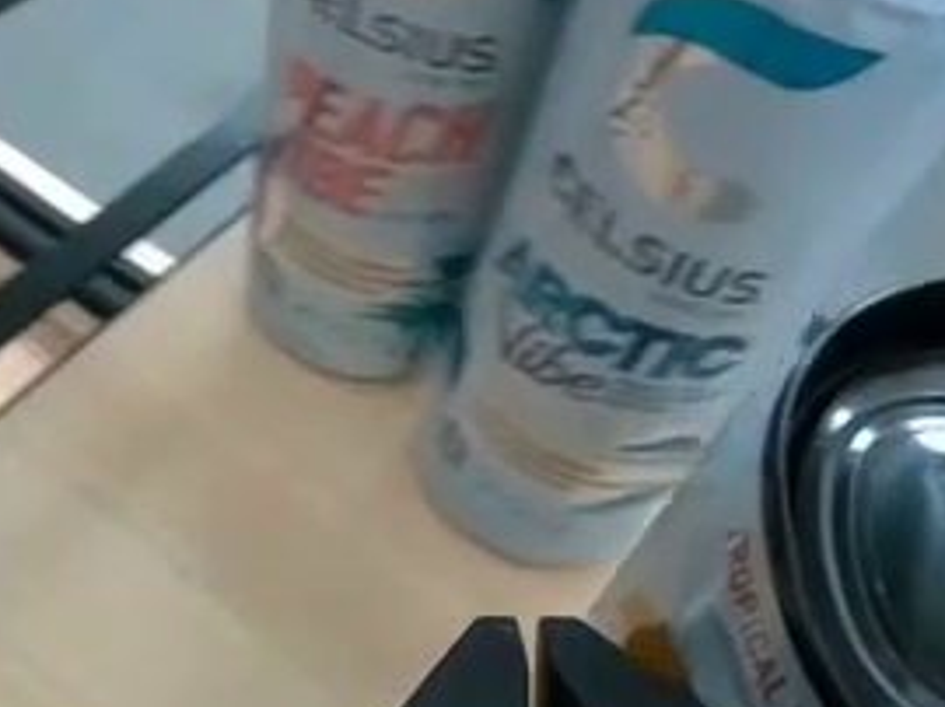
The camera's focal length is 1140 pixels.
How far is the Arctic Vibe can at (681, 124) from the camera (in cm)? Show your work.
Physical size ≈ 5.1 cm
Edge pixels: (558, 42), (861, 244)
Size in the image = sqrt((861 - 558)^2 + (244 - 42)^2) = 364 px
Distance from the camera = focal length * physical size / size in the image = 1140 * 5.1 / 364 = 16.0 cm
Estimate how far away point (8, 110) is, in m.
1.57
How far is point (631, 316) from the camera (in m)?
0.17
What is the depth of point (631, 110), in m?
0.15
